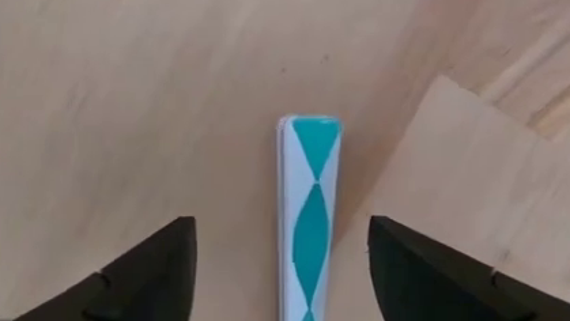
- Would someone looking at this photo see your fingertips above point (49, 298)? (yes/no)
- yes
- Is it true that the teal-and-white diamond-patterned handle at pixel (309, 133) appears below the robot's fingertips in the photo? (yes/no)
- no
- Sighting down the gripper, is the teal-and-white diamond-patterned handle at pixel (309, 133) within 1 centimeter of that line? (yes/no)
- no
